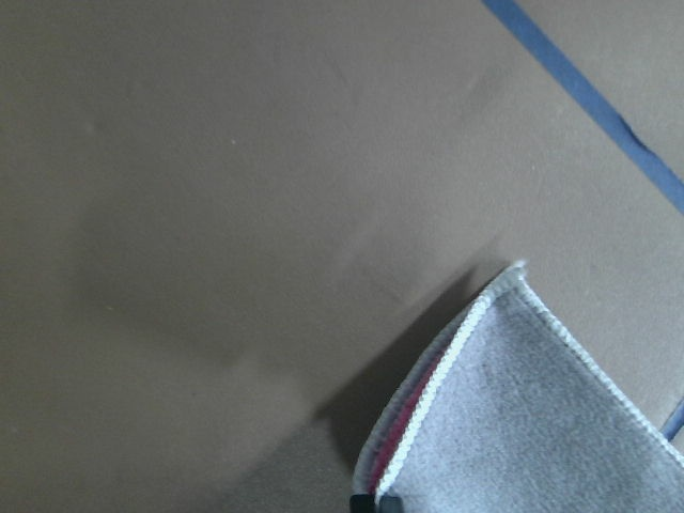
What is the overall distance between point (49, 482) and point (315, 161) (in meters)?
0.148

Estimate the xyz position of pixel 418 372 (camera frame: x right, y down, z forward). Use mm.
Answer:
(30, 45, 196)

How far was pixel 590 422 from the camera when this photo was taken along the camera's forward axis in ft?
0.677

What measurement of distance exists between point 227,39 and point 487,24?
0.101m

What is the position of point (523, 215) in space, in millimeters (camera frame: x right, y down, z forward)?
(74, -18, 204)

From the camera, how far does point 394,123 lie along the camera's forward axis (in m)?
0.191

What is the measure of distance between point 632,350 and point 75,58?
24.9 centimetres

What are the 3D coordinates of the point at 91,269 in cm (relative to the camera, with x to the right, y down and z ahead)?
(-8.7, 0.4, 17.2)

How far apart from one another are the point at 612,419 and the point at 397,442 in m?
0.095

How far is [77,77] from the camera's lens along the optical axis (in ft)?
0.550

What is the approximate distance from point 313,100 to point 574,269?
5.07 inches

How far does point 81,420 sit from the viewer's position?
17.5cm

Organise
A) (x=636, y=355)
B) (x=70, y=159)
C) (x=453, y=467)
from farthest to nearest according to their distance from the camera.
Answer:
(x=636, y=355)
(x=453, y=467)
(x=70, y=159)

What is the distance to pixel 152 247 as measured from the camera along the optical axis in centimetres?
17.6

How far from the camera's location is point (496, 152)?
200 mm

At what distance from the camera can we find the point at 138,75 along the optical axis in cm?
17.1

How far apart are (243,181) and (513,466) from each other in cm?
15.4

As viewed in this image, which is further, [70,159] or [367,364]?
[367,364]

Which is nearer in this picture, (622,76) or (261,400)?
(261,400)

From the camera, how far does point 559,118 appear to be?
20.5 centimetres

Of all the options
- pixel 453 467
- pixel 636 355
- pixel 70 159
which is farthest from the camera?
pixel 636 355

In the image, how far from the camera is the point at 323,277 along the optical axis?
0.620ft

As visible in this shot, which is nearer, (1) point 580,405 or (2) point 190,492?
(2) point 190,492
